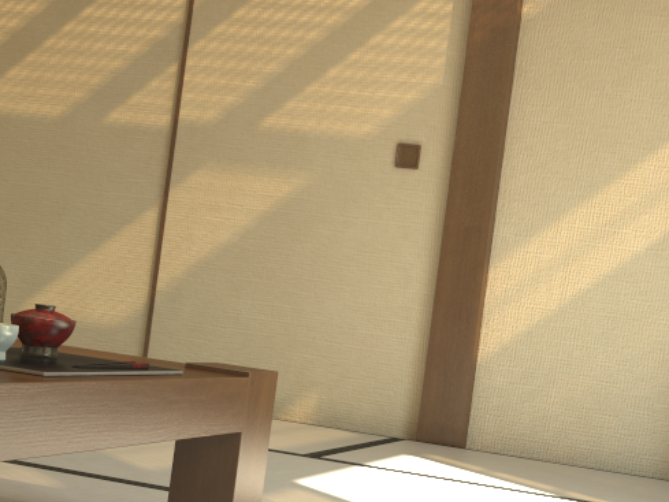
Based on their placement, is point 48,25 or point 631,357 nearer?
point 631,357

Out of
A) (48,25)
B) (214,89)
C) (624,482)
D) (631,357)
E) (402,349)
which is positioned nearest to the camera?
(624,482)

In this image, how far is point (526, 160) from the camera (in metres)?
4.82

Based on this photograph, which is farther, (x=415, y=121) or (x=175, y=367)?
(x=415, y=121)

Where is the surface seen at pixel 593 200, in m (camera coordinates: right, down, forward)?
(1.02, -0.20, 4.72)

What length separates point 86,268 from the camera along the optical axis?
5.52 meters

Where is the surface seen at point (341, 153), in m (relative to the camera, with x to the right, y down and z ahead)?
(0.03, -0.40, 5.11)

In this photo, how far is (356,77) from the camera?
16.8 feet

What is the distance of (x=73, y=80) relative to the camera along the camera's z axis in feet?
18.5

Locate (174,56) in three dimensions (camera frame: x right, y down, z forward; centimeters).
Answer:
(-69, -85, 546)

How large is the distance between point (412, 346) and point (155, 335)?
1164mm

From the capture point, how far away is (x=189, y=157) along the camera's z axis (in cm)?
536

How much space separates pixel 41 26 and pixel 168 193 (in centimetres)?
102

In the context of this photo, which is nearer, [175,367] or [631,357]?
[175,367]

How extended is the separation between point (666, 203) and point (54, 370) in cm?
333

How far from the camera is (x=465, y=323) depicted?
4775 mm

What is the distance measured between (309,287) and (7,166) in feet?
5.21

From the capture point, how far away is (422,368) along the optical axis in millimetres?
4905

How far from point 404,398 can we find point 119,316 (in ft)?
4.47

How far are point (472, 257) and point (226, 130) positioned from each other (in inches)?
49.3

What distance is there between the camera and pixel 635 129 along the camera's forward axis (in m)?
4.68

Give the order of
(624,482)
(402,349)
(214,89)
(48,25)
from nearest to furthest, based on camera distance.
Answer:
(624,482) → (402,349) → (214,89) → (48,25)

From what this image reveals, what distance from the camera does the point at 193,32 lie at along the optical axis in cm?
541
